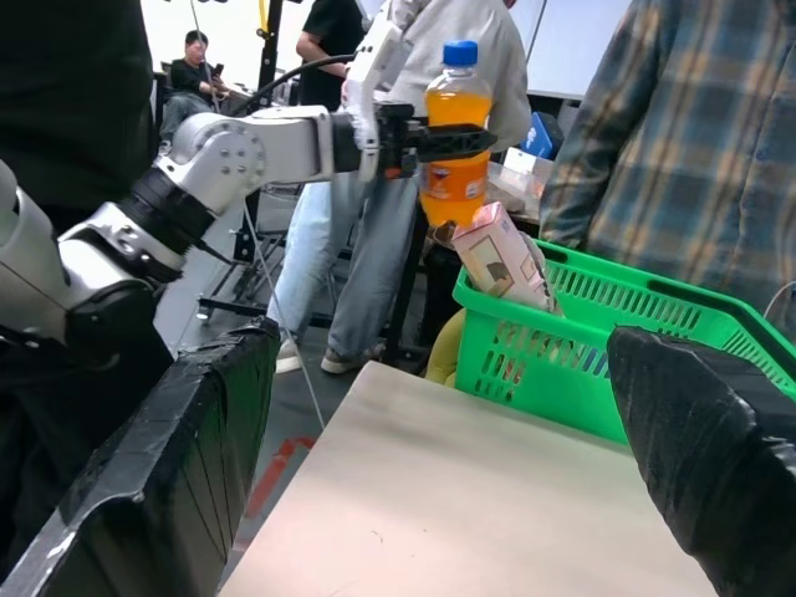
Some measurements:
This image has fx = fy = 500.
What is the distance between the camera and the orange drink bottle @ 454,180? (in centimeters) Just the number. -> 45.2
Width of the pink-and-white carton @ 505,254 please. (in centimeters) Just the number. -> 7.6
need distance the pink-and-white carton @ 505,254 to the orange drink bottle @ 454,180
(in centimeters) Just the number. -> 10.4
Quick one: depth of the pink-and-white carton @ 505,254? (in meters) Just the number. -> 0.511
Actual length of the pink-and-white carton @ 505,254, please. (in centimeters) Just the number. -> 12.3
